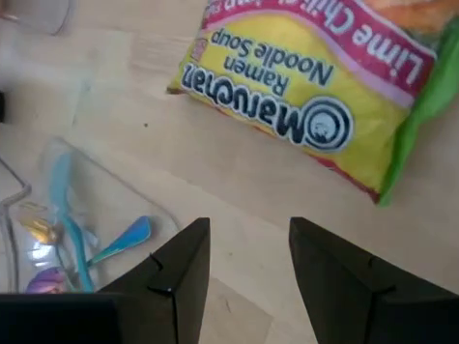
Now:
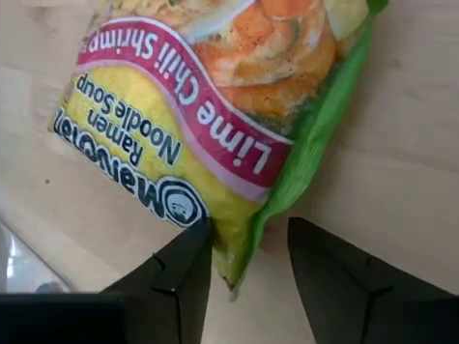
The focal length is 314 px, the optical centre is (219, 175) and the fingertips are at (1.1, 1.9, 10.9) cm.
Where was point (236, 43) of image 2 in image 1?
out of view
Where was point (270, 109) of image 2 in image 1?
[425, 25]
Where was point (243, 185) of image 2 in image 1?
[397, 93]
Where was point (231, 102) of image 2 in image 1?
[390, 21]
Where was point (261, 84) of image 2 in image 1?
[418, 4]
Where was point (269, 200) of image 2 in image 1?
[415, 110]
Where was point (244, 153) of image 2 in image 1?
[400, 64]
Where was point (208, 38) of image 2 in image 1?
out of view
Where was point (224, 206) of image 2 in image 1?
[376, 116]
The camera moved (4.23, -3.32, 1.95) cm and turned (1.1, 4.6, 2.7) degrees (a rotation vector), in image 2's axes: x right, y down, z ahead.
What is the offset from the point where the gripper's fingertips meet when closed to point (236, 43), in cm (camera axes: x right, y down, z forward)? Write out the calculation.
In image 1: out of view, so can't triangulate
Depth by eye ≈ 9.1 cm
Right of the camera = (x - centre x) × depth / focal length = (236 - 219) × 9.1 / 314 = 0.5 cm
Down from the camera = (y - centre y) × depth / focal length = (43 - 175) × 9.1 / 314 = -3.8 cm
From the fingertips = (right, down, depth) - fingertips = (0.5, -3.8, 9.1) - (1.1, 1.9, 10.9) = (-0.6, -5.7, -1.8) cm
Would the fingertips close on that exact spot? no
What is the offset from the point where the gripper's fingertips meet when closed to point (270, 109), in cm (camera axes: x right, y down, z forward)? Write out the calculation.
In image 1: (425, 25)
Lens distortion: small
With the camera's turn undone = (425, 25) rotated by (-1.1, -4.6, -2.7) degrees = (382, 31)
Disparity in x = 382 - 270 = 112 px
Pixels from centre = 382 - 219 = 163 px
Depth = (focal length × move right - pixels from centre × move ahead) / disparity = (314 × 4.23 - 163 × 1.95) / 112 = (1328.22 - 317.85) / 112 = 1010.37 / 112 = 9.0 cm
Right of the camera = (x - centre x) × depth / focal length = (270 - 219) × 9.0 / 314 = 1.5 cm
Down from the camera = (y - centre y) × depth / focal length = (109 - 175) × 9.0 / 314 = -1.9 cm
From the fingertips = (right, down, depth) - fingertips = (1.5, -1.9, 9.0) - (1.1, 1.9, 10.9) = (0.4, -3.8, -1.9) cm
Would the fingertips close on that exact spot? no
